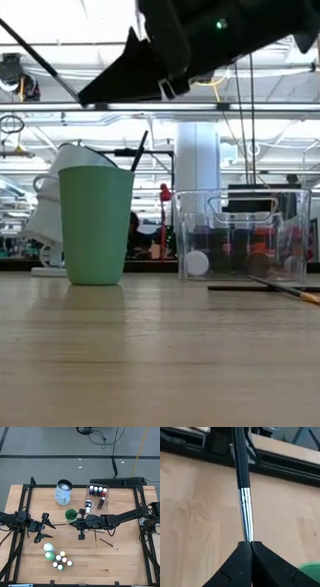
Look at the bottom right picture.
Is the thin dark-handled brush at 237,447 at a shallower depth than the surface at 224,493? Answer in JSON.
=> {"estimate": true}
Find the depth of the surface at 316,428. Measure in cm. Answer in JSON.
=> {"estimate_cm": 311.9}
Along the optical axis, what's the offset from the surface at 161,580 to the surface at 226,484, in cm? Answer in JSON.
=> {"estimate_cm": 17.0}
